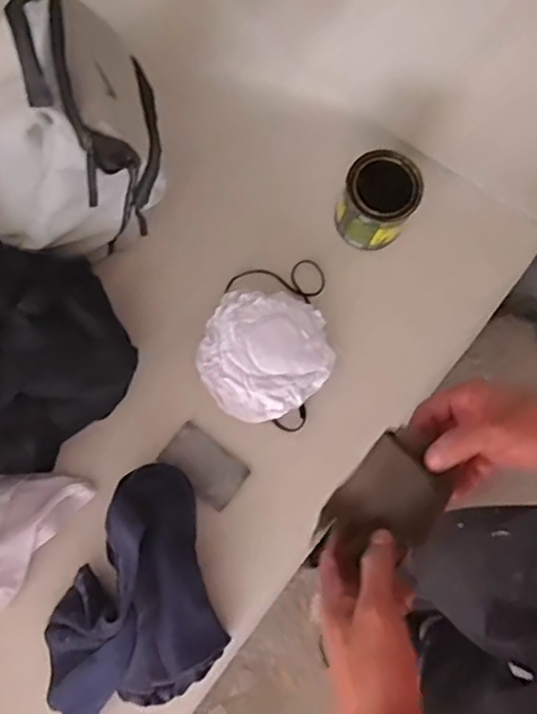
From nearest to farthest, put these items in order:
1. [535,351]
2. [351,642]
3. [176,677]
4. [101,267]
1. [351,642]
2. [176,677]
3. [101,267]
4. [535,351]

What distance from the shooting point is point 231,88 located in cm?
95.4

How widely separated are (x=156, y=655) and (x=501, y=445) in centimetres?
50.2

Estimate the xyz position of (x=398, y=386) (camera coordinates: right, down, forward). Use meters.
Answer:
(0.192, 0.043, 0.942)

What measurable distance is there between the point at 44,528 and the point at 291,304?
449mm

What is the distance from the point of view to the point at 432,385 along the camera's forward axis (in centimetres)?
93.9

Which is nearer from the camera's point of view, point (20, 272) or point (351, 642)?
point (351, 642)

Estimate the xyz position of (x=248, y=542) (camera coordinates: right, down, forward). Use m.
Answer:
(-0.028, 0.255, 0.884)

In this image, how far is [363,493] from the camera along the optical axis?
53.8 cm

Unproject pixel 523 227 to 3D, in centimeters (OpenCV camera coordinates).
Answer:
(39.2, -20.0, 97.0)

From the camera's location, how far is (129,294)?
929mm

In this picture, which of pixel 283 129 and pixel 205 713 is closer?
pixel 283 129

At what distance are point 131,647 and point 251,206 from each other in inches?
24.87

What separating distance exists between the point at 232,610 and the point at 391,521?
40.5cm

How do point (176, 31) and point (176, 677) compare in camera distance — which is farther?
point (176, 31)

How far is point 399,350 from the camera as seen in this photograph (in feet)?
3.112

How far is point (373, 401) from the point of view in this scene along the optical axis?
0.937 meters

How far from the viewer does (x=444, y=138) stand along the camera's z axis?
0.932 metres

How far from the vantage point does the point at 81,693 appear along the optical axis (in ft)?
2.521

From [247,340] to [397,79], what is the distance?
1.449ft

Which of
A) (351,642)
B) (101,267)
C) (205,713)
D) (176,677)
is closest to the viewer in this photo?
(351,642)

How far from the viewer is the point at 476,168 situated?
0.946m

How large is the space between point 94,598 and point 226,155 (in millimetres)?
655
